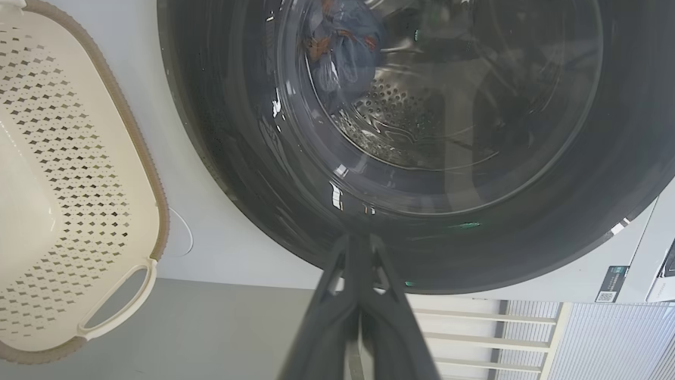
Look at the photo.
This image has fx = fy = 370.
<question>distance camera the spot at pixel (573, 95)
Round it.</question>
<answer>About 12 in.</answer>
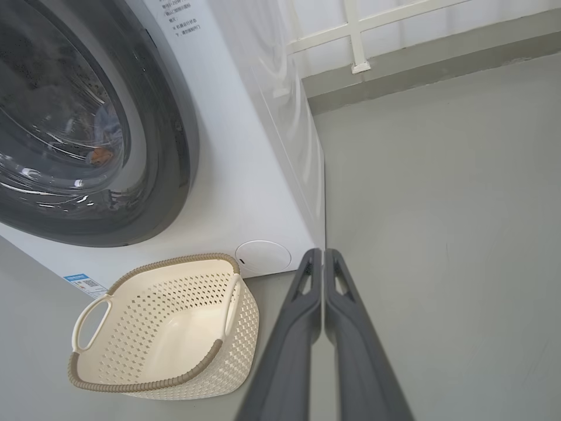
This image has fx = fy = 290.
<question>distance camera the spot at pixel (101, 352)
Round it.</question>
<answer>About 20 in.</answer>
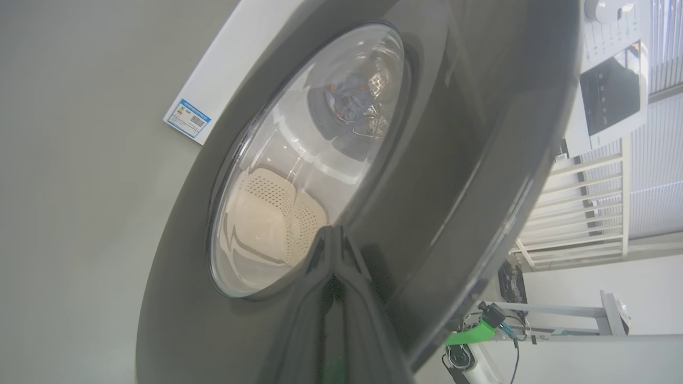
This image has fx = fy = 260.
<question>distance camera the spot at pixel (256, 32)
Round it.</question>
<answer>About 15 in.</answer>
